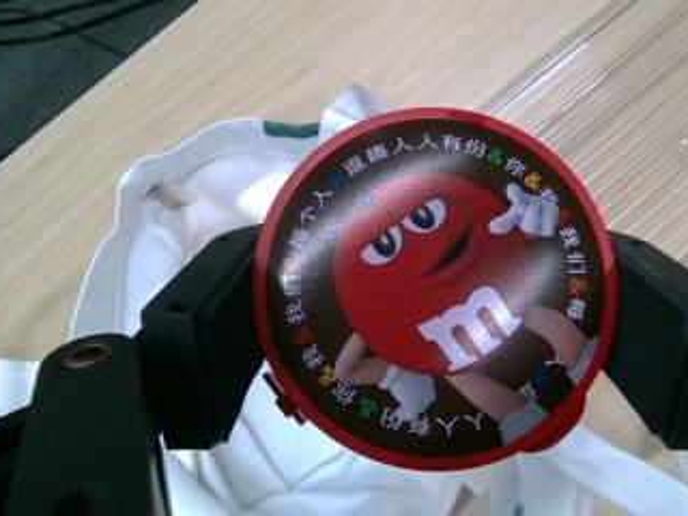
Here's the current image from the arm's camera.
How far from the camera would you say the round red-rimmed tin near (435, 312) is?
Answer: 86 millimeters
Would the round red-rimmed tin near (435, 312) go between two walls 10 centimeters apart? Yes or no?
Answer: Yes
